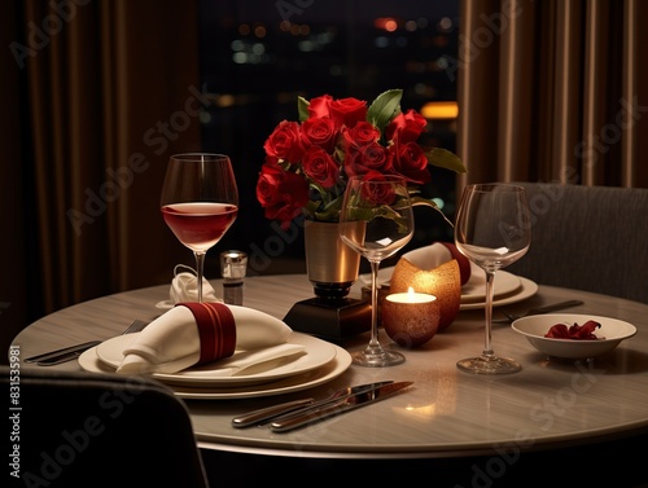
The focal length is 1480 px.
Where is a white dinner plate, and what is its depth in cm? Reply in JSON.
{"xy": [250, 388], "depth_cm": 150.4}
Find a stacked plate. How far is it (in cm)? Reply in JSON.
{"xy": [243, 382], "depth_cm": 149.6}
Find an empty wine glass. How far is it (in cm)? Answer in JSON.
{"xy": [491, 251], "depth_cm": 161.3}
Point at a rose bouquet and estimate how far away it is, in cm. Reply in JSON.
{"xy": [342, 154], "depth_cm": 174.2}
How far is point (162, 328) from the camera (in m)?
1.523
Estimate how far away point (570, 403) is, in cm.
149.8
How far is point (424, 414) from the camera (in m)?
1.459
